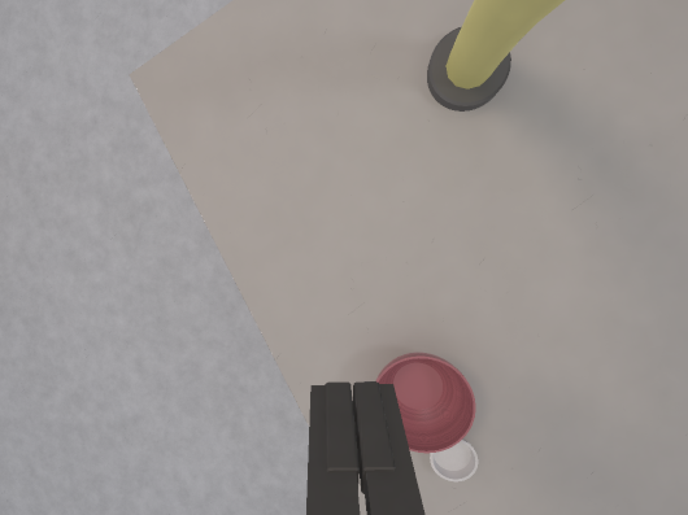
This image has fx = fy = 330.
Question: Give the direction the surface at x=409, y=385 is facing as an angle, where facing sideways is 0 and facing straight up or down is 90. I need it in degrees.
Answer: 90

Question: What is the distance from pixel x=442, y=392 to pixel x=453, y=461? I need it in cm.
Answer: 9.4

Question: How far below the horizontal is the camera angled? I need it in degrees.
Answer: 82

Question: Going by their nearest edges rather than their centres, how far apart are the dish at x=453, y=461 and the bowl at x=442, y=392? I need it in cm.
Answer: 2.0

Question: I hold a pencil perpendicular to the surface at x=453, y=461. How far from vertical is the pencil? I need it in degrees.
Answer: 0

